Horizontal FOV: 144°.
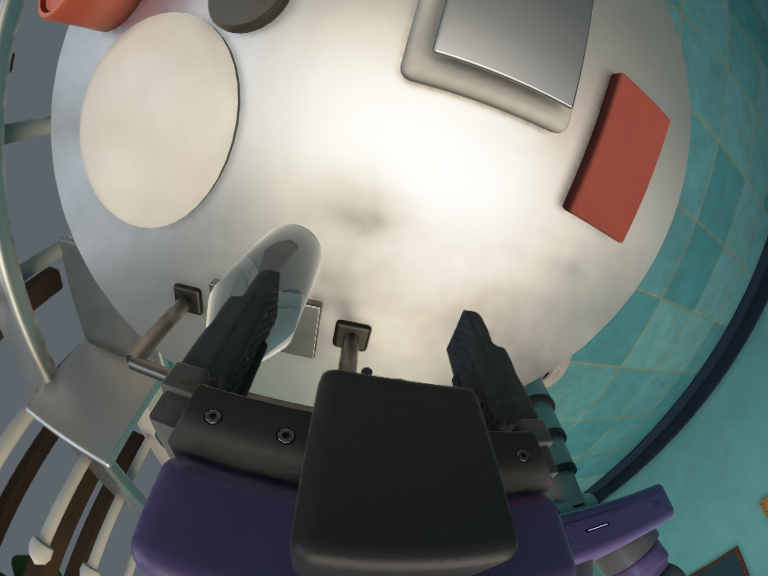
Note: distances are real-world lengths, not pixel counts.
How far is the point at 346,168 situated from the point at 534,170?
19.2cm

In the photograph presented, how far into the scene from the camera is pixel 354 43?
0.219 meters

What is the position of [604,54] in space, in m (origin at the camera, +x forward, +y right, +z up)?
(0.204, 0.244, 0.258)

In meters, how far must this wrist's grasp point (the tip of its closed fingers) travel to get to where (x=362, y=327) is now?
0.202

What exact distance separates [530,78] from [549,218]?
0.159 m

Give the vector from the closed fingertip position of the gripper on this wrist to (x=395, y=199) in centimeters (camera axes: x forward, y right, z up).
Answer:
(13.5, 1.9, 10.0)

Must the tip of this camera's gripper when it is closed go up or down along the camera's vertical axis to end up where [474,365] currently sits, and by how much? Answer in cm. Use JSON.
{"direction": "down", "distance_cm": 2.1}

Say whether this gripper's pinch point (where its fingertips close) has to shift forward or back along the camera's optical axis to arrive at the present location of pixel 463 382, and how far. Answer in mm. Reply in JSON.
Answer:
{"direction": "back", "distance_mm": 23}

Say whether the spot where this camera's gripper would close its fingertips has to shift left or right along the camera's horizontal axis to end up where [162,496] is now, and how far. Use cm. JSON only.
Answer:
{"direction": "left", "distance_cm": 3.4}

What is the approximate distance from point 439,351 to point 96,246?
20.26 inches

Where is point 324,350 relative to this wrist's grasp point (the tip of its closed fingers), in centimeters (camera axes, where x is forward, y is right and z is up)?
(22.3, -6.8, -6.6)

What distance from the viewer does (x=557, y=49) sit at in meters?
0.171

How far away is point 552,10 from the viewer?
0.503 ft

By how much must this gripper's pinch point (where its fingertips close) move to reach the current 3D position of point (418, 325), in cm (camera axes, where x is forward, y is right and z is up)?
(20.6, 4.9, -3.1)

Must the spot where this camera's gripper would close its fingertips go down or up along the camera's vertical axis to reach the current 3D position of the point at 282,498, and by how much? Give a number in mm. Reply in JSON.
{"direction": "down", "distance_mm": 27}

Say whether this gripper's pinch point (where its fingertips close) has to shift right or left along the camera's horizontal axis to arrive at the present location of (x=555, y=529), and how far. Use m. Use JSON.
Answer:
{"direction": "right", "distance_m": 0.048}

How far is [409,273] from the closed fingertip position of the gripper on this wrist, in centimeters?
17.9

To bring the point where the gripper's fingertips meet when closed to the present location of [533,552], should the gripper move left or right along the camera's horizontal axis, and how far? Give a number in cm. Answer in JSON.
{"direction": "right", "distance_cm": 4.0}

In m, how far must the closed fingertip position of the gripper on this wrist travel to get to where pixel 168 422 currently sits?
0.110

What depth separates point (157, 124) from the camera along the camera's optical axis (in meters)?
0.226
